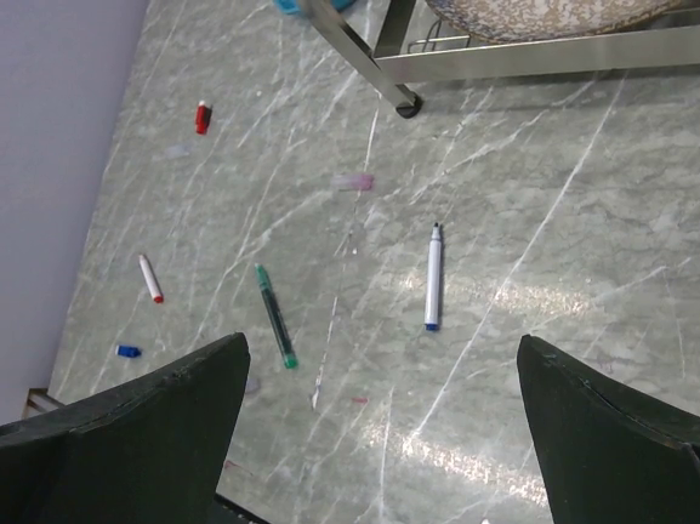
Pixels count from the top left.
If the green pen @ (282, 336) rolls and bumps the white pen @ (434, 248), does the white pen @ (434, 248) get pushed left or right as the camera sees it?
right

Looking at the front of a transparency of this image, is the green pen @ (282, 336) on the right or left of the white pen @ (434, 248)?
left

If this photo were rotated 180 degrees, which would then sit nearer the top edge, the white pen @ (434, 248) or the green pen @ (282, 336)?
the green pen

